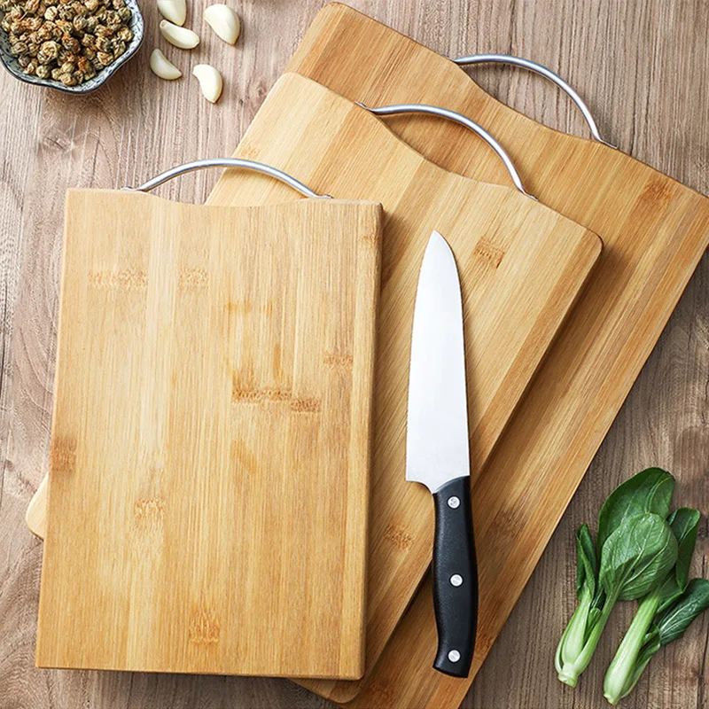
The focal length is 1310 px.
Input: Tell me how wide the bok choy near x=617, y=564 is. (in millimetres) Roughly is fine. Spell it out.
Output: Sixty-five millimetres.
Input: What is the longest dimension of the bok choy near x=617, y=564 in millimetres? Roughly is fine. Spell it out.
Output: One hundred sixty-four millimetres.
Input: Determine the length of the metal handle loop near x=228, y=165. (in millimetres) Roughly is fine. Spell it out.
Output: One hundred forty-four millimetres.
